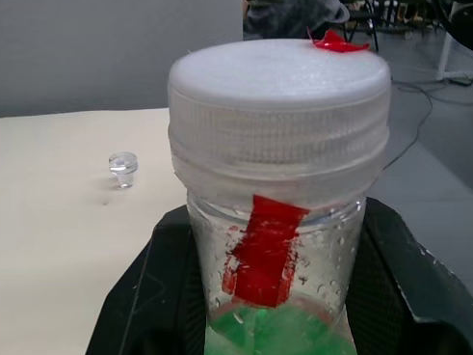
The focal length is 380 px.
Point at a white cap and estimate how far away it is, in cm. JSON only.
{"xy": [277, 119], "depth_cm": 5.3}
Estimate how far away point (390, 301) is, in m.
0.06
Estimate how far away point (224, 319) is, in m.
0.07
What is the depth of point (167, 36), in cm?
56.9
